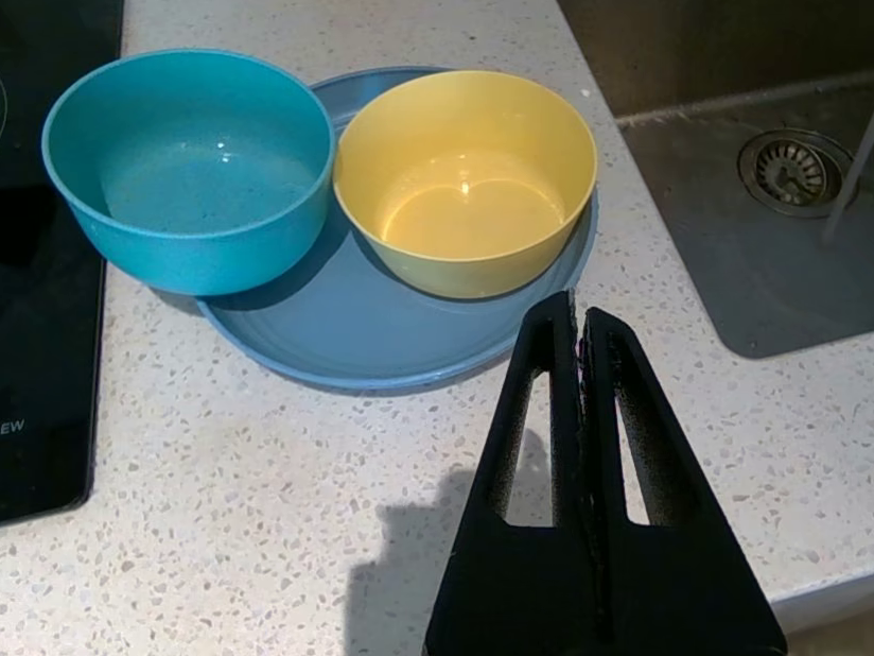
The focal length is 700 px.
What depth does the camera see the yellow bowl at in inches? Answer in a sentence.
I'd say 14.3 in.
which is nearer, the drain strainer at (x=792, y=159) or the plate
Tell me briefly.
Closer: the plate
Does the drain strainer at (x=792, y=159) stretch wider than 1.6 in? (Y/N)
Y
